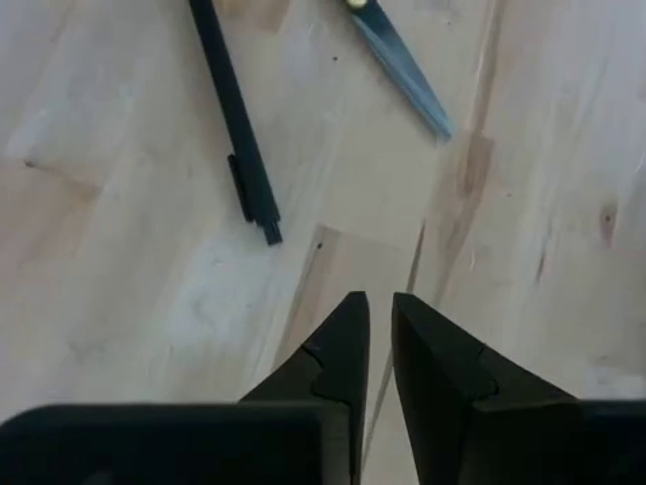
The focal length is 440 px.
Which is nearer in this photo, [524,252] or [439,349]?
[439,349]

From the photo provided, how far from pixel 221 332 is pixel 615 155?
0.198 metres

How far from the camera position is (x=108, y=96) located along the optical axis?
18.7cm

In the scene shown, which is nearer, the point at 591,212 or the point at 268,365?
the point at 268,365

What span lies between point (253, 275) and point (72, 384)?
0.076 meters

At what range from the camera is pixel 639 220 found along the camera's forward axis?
0.643 feet

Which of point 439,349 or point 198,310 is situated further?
point 198,310

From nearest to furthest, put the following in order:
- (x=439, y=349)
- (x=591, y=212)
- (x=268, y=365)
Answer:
(x=439, y=349) < (x=268, y=365) < (x=591, y=212)

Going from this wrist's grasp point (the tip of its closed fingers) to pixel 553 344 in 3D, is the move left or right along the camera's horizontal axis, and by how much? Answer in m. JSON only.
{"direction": "right", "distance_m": 0.082}

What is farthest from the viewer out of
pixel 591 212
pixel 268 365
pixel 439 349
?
pixel 591 212

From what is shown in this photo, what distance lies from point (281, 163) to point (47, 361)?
11.6 cm

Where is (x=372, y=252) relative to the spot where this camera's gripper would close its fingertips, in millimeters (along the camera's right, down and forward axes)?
(4, -14, 75)

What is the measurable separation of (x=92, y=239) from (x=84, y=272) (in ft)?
0.044

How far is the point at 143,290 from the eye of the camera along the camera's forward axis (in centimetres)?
17.3

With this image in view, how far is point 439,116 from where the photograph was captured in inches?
7.70

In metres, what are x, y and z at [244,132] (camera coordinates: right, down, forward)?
(-0.032, -0.045, 0.183)

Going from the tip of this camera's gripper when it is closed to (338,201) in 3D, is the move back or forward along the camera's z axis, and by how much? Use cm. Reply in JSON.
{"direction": "forward", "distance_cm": 7.8}

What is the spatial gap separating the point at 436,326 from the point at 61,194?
16.0cm

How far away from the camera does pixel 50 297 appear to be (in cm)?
16.9

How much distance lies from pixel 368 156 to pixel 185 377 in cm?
11.7

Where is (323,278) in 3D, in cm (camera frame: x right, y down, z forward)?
(0.1, 1.5, 17.9)

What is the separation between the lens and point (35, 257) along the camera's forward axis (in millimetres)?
172

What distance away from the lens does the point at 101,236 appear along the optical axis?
176 millimetres

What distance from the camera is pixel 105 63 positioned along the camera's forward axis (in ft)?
0.624

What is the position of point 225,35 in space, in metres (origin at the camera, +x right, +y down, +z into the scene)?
(-0.043, -0.093, 0.198)

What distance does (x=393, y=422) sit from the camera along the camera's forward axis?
0.170 metres

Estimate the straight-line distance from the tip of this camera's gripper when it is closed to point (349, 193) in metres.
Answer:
0.089
